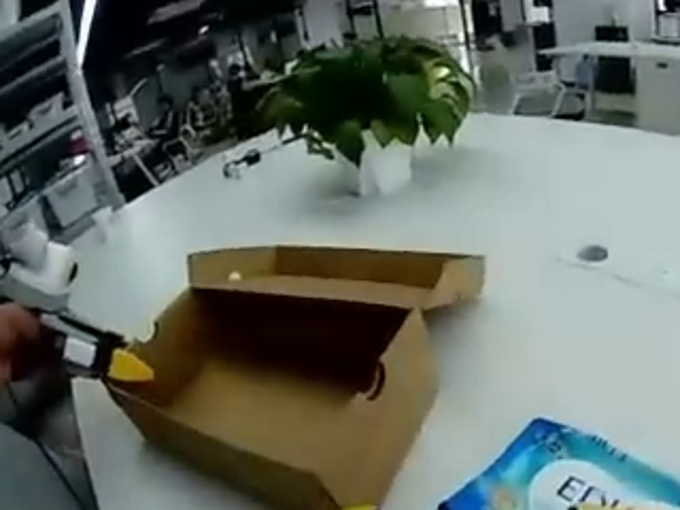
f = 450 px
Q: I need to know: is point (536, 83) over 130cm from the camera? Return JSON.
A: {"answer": true}
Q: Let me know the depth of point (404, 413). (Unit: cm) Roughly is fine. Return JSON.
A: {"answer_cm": 31}
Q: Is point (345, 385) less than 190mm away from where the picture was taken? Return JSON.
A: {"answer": false}
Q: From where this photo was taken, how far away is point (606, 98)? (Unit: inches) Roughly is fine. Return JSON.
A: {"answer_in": 140}
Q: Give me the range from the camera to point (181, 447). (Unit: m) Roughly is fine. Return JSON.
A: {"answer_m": 0.36}
